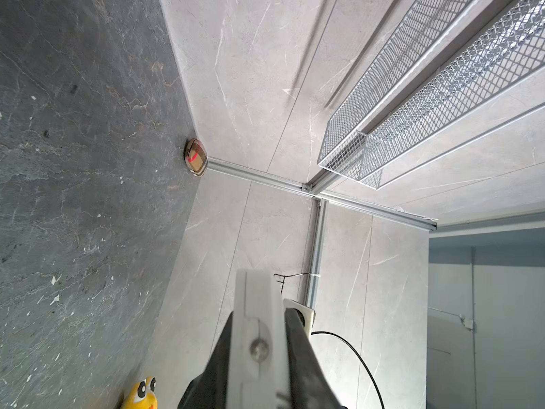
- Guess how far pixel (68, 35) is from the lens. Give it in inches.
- 6.8 in
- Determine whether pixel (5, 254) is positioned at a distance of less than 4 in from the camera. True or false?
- false
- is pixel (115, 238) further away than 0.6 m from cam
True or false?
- false
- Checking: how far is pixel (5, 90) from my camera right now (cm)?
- 14.1 cm
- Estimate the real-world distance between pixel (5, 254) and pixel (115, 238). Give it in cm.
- 15.8 cm
